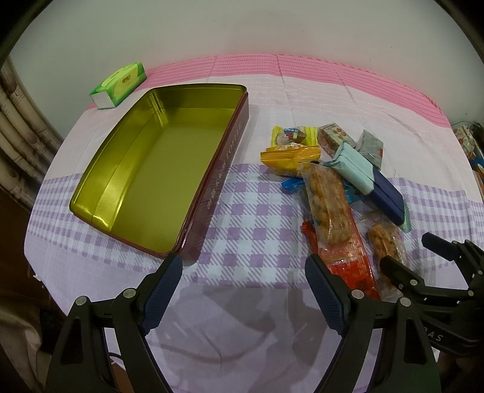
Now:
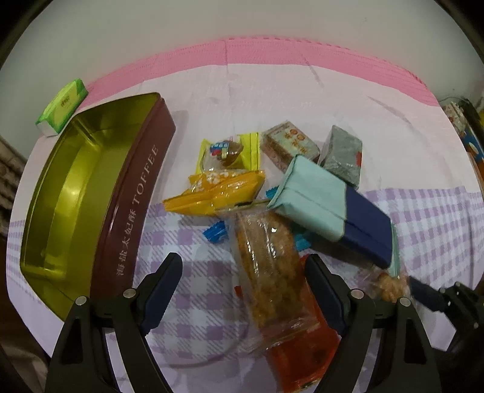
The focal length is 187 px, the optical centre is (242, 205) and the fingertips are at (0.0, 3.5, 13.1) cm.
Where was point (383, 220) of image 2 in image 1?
[398, 194]
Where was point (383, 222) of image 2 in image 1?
[398, 195]
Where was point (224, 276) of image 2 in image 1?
[292, 217]
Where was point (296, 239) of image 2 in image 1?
[344, 192]
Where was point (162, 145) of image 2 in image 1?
[243, 125]
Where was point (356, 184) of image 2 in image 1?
[379, 167]
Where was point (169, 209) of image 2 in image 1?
[263, 161]
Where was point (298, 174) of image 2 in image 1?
[346, 150]
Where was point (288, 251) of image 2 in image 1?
[341, 193]
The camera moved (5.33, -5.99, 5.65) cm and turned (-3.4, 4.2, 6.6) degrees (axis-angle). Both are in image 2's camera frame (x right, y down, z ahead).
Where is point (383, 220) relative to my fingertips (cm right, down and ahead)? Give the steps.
Match in image 1: (398, 194)
Lens distortion: too large to triangulate
Depth ≈ 12.1 cm
Right of the camera ≈ 11.6 cm
Down from the camera ≈ 1.3 cm
Offset = (right, down, depth) - fingertips = (11.6, 1.3, 12.1) - (0.0, 3.5, 13.1) = (11.6, -2.2, -1.0) cm
Between the fingers? no
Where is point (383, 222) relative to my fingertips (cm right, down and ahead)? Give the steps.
Match in image 1: (398, 195)
Lens distortion: too large to triangulate
Depth ≈ 11.9 cm
Right of the camera ≈ 11.4 cm
Down from the camera ≈ 1.4 cm
Offset = (right, down, depth) - fingertips = (11.4, 1.4, 11.9) - (0.0, 3.5, 13.1) = (11.4, -2.1, -1.2) cm
Between the fingers? no
